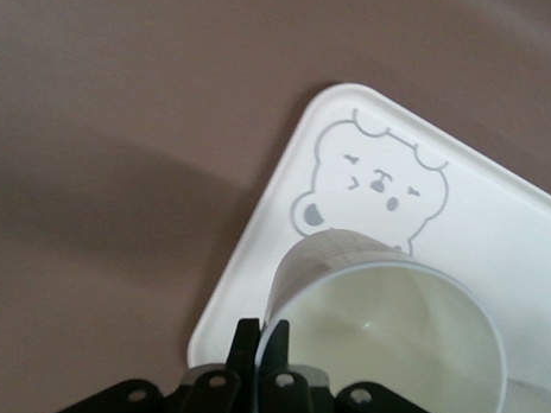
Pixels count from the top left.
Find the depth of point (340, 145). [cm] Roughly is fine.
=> 30
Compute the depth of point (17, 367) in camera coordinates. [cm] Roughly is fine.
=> 29
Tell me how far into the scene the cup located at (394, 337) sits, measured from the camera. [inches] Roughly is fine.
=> 8
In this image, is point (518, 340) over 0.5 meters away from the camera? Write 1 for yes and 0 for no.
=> 0
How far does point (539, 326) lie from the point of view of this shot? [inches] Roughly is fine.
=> 14
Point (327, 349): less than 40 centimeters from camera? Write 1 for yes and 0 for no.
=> 1
